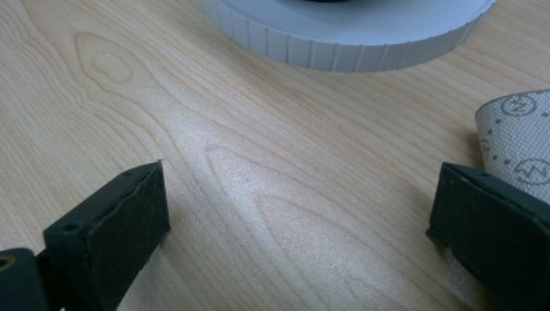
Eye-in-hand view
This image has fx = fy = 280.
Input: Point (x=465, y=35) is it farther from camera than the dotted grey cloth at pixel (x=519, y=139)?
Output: yep
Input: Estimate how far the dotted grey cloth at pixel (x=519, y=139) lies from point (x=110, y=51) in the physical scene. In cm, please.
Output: The distance is about 16.8 cm.
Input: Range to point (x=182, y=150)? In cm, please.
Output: Maybe 10.9 cm.
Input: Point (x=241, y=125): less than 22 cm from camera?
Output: yep
